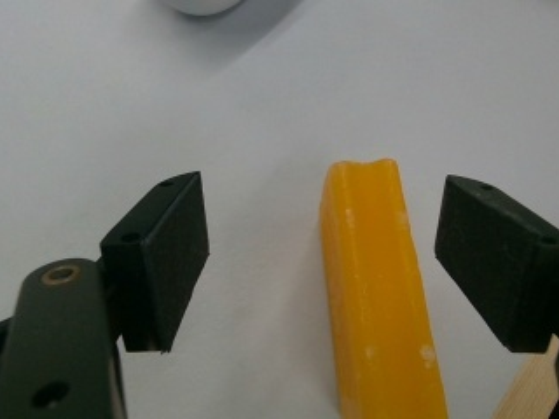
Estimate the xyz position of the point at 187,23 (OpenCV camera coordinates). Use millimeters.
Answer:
(-66, -134, 275)

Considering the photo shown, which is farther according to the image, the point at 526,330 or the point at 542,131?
the point at 542,131

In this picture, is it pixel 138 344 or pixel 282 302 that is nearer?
pixel 138 344

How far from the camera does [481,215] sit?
0.09 m

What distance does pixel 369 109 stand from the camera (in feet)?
0.81

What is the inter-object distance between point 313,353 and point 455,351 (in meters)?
0.07

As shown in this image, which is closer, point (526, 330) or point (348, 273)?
point (526, 330)

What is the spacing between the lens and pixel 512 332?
0.08 meters

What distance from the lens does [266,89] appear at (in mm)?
254

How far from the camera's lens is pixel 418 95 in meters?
0.25

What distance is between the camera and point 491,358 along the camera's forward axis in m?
0.19

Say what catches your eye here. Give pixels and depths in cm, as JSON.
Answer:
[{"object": "long orange-yellow waxy block", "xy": [376, 288], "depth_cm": 13.9}]

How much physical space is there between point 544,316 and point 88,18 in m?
0.32

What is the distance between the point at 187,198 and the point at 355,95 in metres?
0.19

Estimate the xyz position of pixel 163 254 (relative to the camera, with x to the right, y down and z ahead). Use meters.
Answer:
(-0.024, 0.009, 0.081)

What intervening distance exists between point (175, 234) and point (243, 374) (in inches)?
4.98

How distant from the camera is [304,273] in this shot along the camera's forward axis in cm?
20.8

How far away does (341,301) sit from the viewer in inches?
5.95
